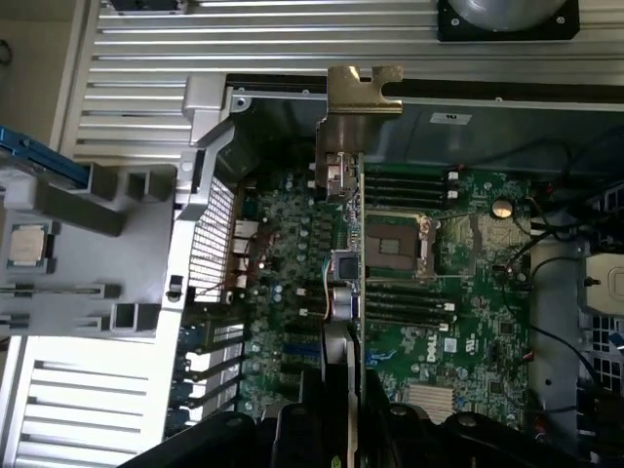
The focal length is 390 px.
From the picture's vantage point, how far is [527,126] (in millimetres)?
297

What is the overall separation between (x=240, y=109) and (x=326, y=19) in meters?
0.28

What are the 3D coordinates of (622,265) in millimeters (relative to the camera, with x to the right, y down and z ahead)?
(247, 22, 301)

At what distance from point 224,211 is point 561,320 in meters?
0.35

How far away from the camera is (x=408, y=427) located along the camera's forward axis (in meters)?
0.10

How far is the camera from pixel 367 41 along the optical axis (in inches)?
18.78

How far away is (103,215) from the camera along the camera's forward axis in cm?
43.0

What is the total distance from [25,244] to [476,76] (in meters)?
0.57

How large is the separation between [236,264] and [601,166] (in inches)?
14.65

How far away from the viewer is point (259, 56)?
1.601 ft

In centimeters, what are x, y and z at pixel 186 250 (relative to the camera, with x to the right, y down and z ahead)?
(-8.9, 0.8, 27.5)

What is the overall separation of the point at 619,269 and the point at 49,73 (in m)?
1.89

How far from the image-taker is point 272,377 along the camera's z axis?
398 mm

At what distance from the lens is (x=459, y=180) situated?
0.41 m

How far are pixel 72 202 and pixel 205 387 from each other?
0.743 feet

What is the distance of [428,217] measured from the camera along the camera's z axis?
405 millimetres

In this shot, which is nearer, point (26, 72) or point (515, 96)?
point (515, 96)

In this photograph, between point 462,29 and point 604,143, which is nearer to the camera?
point 604,143

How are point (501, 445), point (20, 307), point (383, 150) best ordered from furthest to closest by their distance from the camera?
point (20, 307)
point (383, 150)
point (501, 445)

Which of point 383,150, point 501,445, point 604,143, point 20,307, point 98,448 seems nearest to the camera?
point 501,445

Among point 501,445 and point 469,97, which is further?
point 469,97

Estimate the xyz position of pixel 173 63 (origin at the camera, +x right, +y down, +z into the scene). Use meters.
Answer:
(-0.181, -0.230, 0.500)

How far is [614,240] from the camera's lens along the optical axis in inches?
13.88
